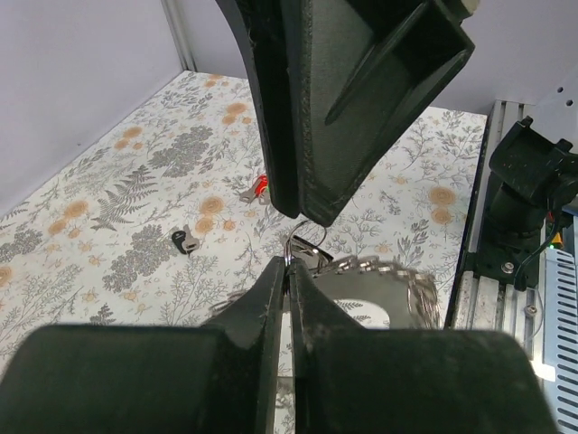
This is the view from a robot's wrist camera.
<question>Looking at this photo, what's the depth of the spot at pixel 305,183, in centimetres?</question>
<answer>Approximately 11.8 cm.</answer>
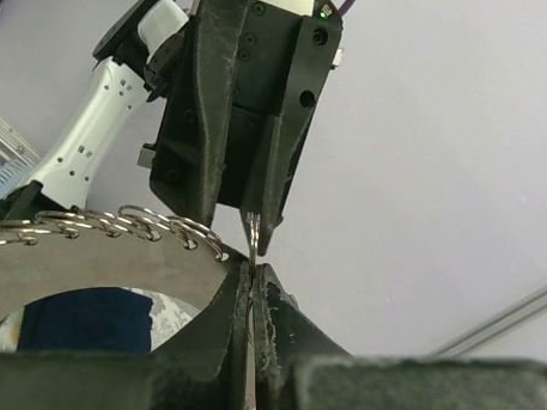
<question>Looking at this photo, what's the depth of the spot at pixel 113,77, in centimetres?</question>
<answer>Approximately 53.2 cm.</answer>
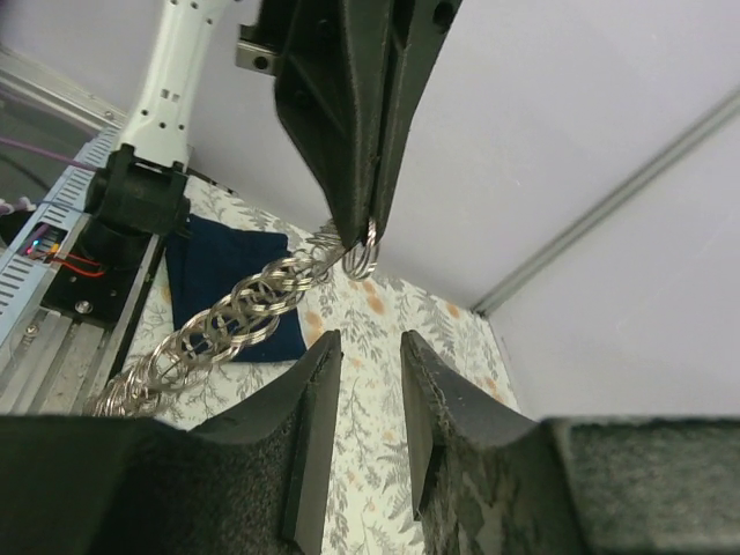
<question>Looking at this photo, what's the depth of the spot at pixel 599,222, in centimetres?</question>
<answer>Approximately 93.2 cm.</answer>
